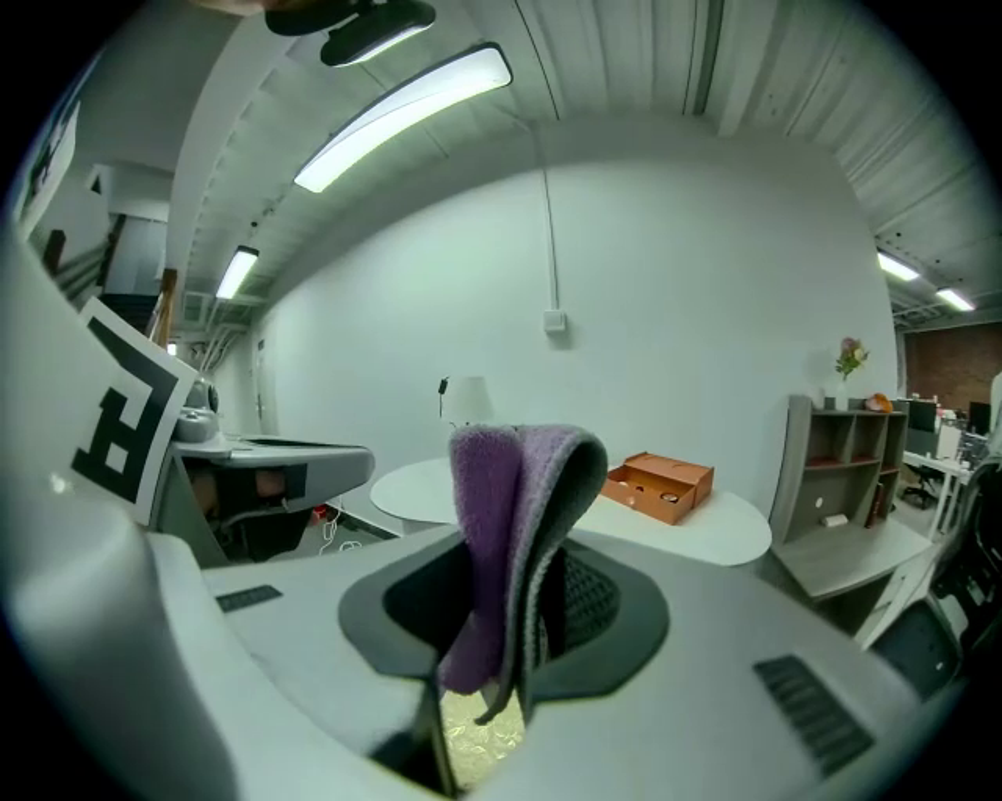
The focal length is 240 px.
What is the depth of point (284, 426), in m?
2.067
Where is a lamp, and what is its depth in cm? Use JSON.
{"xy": [464, 393], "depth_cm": 90.2}
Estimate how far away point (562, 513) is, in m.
0.082
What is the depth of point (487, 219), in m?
1.054
